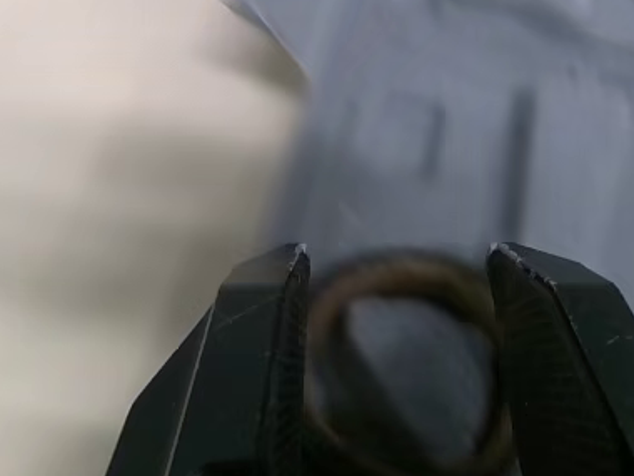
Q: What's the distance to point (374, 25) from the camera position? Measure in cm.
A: approximately 14.7 centimeters
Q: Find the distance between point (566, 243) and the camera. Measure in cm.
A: approximately 12.1 centimeters
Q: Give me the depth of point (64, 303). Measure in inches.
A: approximately 4.9 inches
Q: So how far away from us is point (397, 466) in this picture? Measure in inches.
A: approximately 3.9 inches
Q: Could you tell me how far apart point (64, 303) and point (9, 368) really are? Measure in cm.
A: approximately 1.4 centimeters
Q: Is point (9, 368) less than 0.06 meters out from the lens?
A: no
